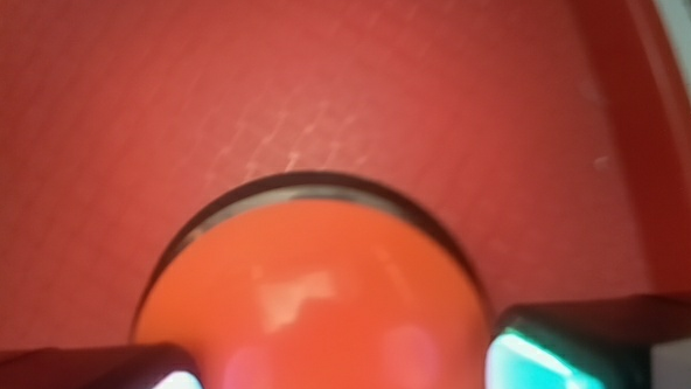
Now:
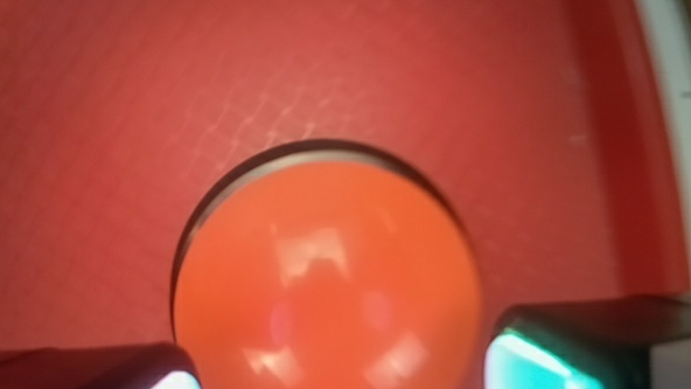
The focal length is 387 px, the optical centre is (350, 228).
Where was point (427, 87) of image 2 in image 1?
[428, 106]
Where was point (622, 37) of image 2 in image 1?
[648, 44]
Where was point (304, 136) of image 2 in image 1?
[289, 165]
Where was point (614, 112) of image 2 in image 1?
[642, 129]
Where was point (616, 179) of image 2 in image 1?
[648, 205]
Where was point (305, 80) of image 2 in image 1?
[289, 103]
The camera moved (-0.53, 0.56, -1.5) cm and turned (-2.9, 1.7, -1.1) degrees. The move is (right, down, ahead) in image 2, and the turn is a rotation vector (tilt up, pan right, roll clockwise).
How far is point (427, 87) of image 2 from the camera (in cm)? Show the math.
Same point in image 1: (428, 106)
Lens distortion: small
With the camera's turn undone = (428, 106) rotated by (2.9, -1.7, 1.1) degrees = (420, 86)
Parallax in x = 420 − 427 = -7 px, too small to triangulate
Depth ≈ 12.1 cm
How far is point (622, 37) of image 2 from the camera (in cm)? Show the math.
Same point in image 1: (648, 44)
Lens distortion: too large to triangulate
Depth ≈ 11.0 cm
